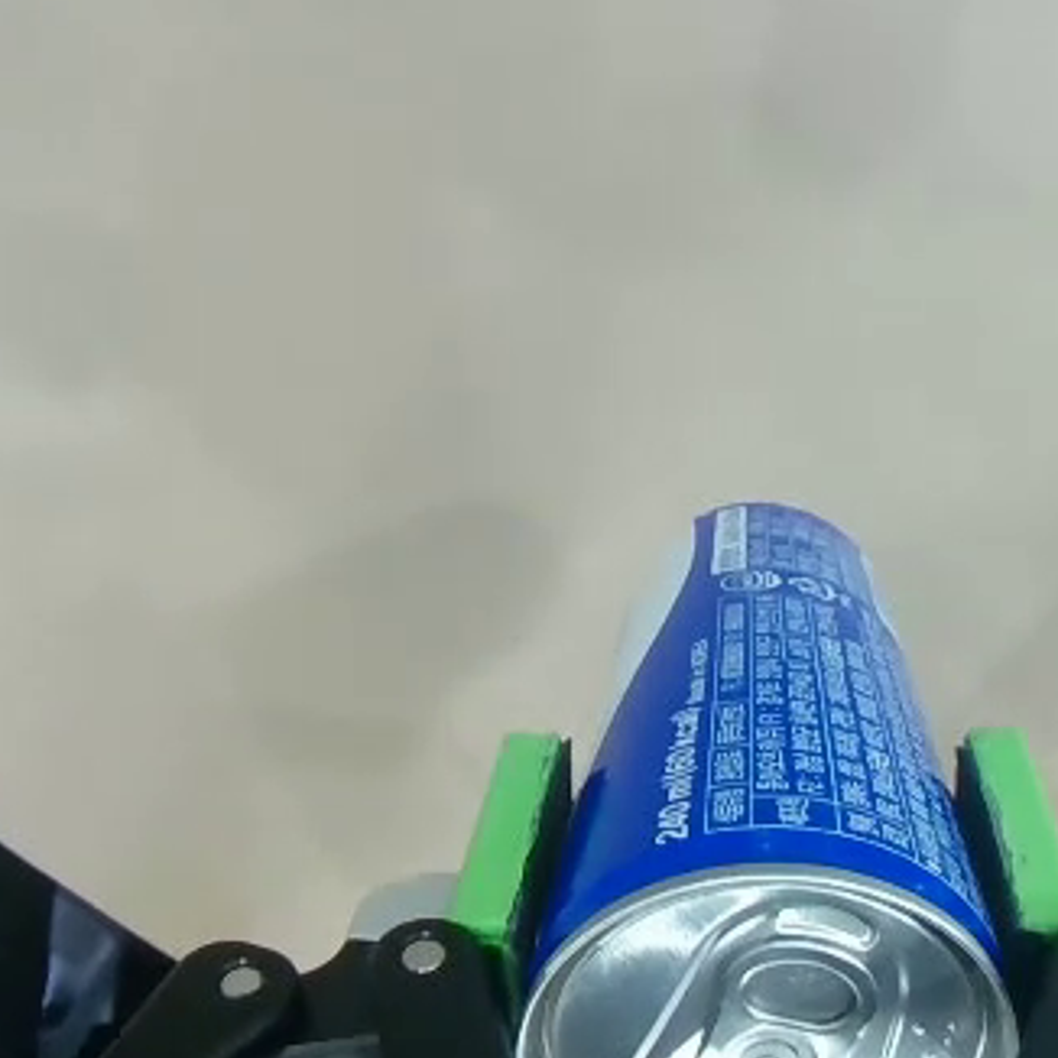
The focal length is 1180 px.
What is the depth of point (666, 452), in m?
0.376
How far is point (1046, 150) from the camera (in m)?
0.361
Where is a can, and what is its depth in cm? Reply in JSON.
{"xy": [764, 1010], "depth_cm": 10.1}
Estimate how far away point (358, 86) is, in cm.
33.5
